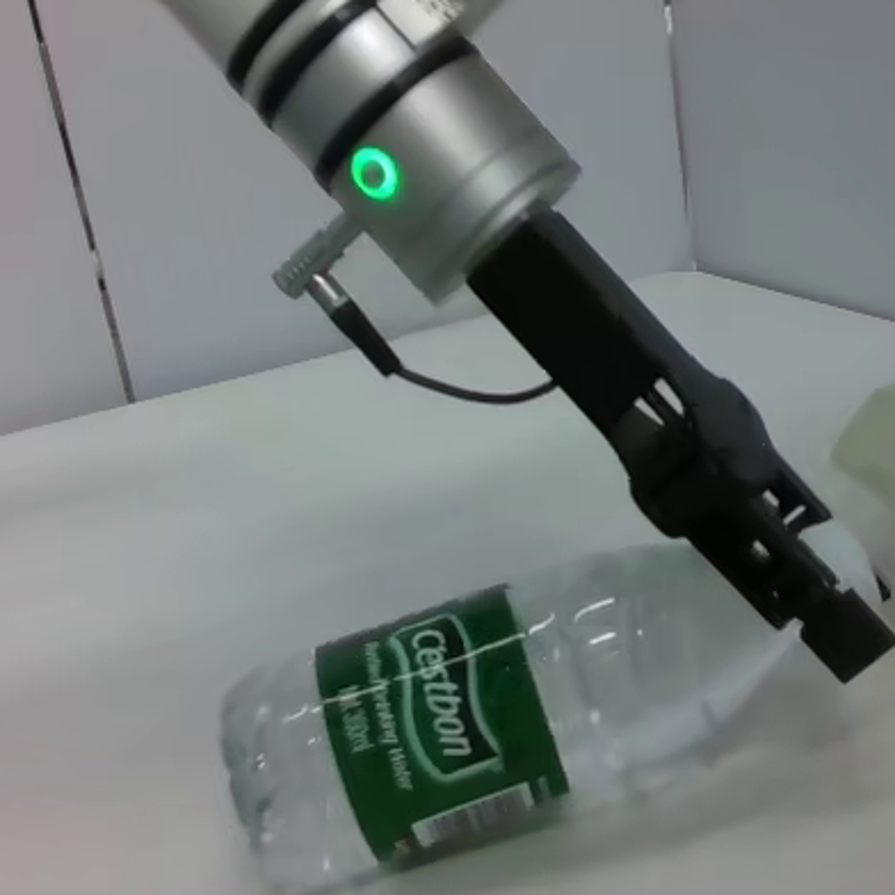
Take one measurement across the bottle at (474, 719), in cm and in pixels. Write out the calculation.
Actual size ~ 14.8 cm
Opposite edges: (234, 796), (767, 626)
Apparent size = sqrt((767 - 234)**2 + (796 - 626)**2) = 559 px
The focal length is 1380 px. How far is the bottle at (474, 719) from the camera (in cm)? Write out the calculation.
Distance from the camera = focal length * actual size / apparent size = 1380 * 14.8 / 559 = 36.5 cm
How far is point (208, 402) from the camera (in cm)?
82.8
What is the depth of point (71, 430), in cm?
81.0
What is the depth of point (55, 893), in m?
0.385
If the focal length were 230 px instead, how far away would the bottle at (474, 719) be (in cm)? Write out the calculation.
Distance from the camera = focal length * actual size / apparent size = 230 * 14.8 / 559 = 6.1 cm
